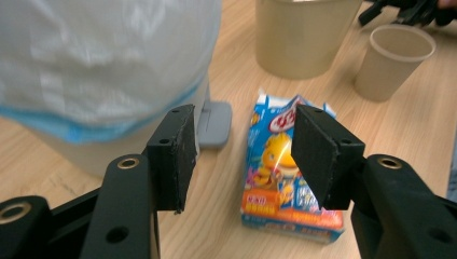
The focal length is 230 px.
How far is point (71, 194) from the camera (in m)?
0.276
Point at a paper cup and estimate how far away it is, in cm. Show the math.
Position in the image: (393, 59)
Edges: (369, 39), (407, 77)
Span in pixels = sqrt((407 - 369)^2 + (77 - 39)^2) = 54 px
Actual span: about 6.9 cm
Depth = focal length * actual span / span in pixels = 230 * 6.9 / 54 = 29.4 cm
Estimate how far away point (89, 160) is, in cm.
24.5
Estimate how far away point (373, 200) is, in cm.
6.4
